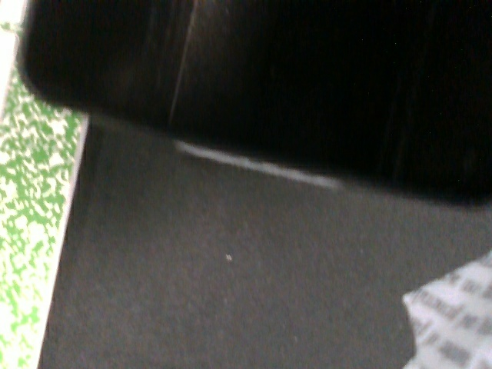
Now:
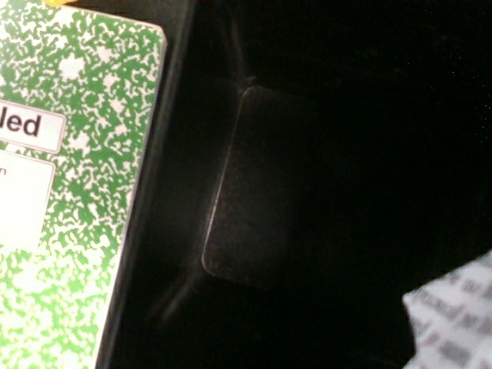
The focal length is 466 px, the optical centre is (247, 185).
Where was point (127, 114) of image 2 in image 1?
out of view
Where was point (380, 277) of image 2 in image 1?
[344, 143]
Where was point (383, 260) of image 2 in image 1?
[347, 126]
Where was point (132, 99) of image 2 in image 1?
out of view
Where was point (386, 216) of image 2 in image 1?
[349, 82]
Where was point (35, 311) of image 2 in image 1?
[0, 183]
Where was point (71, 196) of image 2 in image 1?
hidden
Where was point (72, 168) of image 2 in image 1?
hidden
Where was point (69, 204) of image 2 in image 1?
hidden
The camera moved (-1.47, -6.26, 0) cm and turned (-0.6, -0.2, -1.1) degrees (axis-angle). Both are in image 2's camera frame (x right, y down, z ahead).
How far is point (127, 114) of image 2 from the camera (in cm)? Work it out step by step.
In image 1: out of view, so can't triangulate
Depth ≈ 21.1 cm
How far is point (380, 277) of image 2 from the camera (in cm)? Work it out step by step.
In image 1: (344, 143)
Lens distortion: small
Without the rotation = (344, 143) rotated by (0.6, 0.2, 1.1) degrees = (347, 140)
Shift in y = 140 - 277 = -137 px
Pixels from centre = 140 - 185 = -45 px
Depth = (focal length * move down - pixels from centre * move ahead) / shift = (466 * (-6.26) - (-45) * 0) / (-137) = (-2917.16 - 0) / (-137) = -2917.16 / (-137) = 21.3 cm
